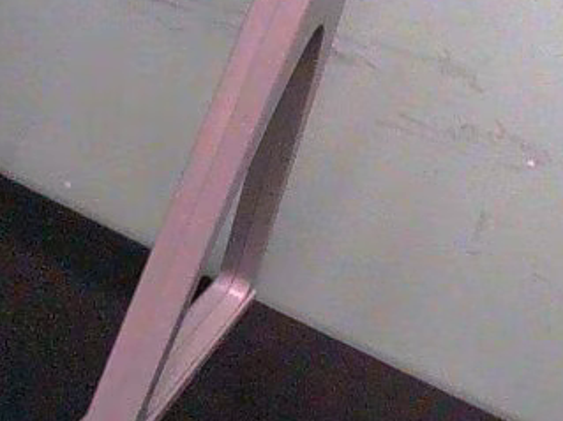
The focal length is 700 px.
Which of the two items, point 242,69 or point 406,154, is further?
point 406,154

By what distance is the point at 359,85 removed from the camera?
39.3cm

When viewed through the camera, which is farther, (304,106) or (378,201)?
(378,201)

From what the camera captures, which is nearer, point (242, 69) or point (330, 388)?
point (242, 69)

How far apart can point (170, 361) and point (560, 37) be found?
258mm

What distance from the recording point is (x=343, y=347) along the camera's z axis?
1.425 feet

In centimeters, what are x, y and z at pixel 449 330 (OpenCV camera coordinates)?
(10.3, 7.4, 42.4)

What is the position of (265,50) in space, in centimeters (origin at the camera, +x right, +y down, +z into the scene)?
(-0.6, -5.9, 25.7)

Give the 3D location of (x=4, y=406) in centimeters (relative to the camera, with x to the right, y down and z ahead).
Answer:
(-12.2, 8.6, 30.4)

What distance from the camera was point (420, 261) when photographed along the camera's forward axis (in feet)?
1.363

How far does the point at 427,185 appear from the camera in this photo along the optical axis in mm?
400

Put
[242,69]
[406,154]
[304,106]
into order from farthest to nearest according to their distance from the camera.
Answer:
[406,154]
[304,106]
[242,69]

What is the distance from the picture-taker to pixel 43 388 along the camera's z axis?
32.1 cm

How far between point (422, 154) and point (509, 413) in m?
0.175

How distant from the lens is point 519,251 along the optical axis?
0.397 metres

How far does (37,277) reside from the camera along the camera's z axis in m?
0.391

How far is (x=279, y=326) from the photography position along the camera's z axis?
0.430 metres

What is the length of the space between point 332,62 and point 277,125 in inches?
2.83

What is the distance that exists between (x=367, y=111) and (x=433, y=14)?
63 mm

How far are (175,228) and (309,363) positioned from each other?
16.8 centimetres

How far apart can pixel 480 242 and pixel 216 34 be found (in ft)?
0.645

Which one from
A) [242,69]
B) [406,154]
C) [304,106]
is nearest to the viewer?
[242,69]

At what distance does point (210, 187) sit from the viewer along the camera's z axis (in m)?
0.268
